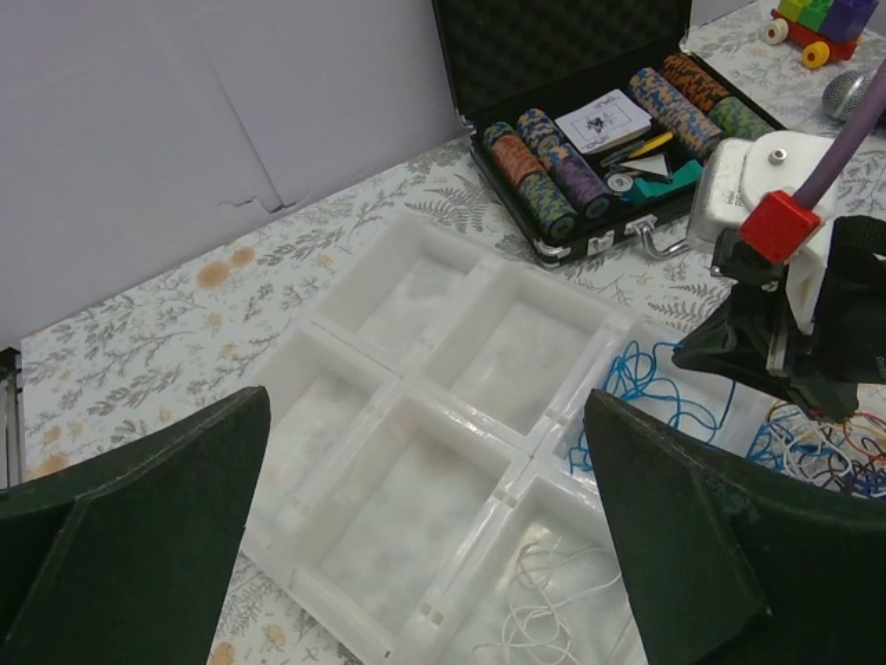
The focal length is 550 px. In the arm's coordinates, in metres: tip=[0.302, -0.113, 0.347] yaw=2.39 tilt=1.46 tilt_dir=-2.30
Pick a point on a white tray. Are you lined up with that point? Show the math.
White tray: pixel (429, 388)
Spot straight below the gripper: (485, 573)
Gap right in the picture ≈ -0.036 m
Gap up in the picture ≈ 0.134 m
Picture right, in the arm's axes = (cos(yaw), sin(yaw)) = (cos(2.39), sin(2.39)) = (-0.731, 0.683)
Picture up, in the arm's axes = (-sin(yaw), cos(yaw)) = (-0.683, -0.731)
Move = gap right × picture right + gap up × picture up = -0.036 × (-0.731, 0.683) + 0.134 × (-0.683, -0.731) = (-0.065, -0.123) m
Target = tip + move = (0.302, -0.113) + (-0.065, -0.123) = (0.237, -0.236) m
Length of the move = √((-0.065)² + (-0.123)²) = 0.139 m
Lined up (within 0.02 m)? 0.139 ≥ 0.02, so no
